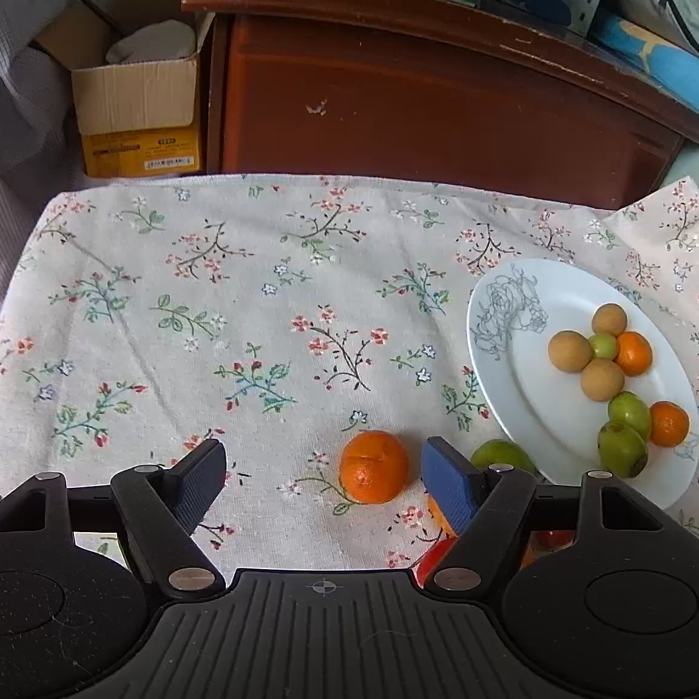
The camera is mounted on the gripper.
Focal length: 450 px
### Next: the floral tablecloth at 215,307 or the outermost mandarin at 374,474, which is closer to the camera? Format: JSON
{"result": "outermost mandarin"}

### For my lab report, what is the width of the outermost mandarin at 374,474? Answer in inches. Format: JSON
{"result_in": 1.3}

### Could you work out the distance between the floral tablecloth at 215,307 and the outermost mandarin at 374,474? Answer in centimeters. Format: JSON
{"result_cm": 13.5}

